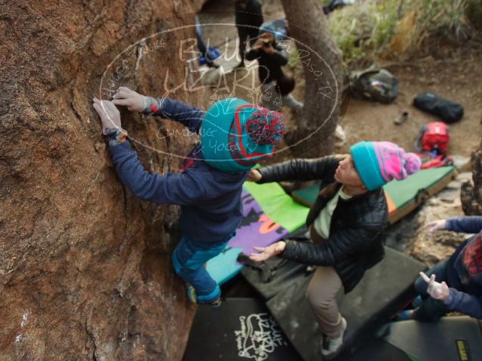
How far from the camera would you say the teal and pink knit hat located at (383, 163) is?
167.6cm.
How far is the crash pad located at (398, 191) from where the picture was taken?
308.6cm.
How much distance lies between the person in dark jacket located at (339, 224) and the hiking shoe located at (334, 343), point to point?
62.0cm.
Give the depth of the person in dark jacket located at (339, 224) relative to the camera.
188.5cm.
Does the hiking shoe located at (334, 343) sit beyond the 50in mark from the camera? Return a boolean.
True
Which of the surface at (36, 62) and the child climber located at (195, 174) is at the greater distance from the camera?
The child climber located at (195, 174).
